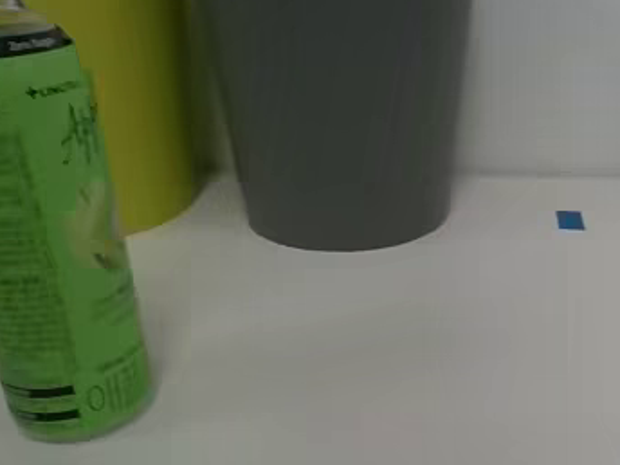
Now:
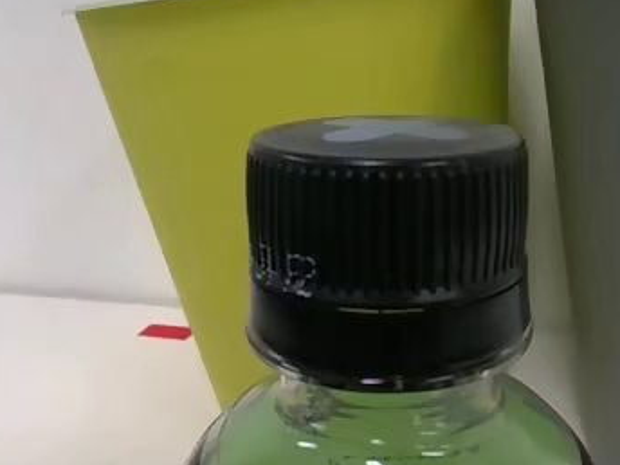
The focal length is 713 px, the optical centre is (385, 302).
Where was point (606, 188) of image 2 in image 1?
[220, 23]
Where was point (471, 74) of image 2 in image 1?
out of view
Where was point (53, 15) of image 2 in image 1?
out of view
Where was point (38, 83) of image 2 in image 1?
out of view
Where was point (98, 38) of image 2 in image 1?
out of view
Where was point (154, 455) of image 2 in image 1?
out of view
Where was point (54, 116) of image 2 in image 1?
out of view
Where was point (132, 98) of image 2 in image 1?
out of view
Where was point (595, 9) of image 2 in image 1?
out of view
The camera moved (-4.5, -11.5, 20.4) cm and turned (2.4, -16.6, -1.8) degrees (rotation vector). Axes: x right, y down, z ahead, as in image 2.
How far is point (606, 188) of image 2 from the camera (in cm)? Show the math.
In image 1: (220, 23)
Lens distortion: small
Without the rotation = (220, 23) rotated by (-2.4, 16.6, 1.8) degrees = (438, 61)
Disparity in x = 438 − 606 = -168 px
Pixels from centre = 438 − 385 = 53 px
Depth = (focal length × move right − pixels from centre × move ahead) ÷ disparity = (713 × (-4.5) − 53 × 20.4) ÷ (-168) = (-3208.5 − 1081.2) ÷ (-168) = -4289.7 ÷ (-168) = 25.5 cm
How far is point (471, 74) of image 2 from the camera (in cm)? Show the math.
In image 1: out of view, so can't triangulate
Depth ≈ 27.9 cm
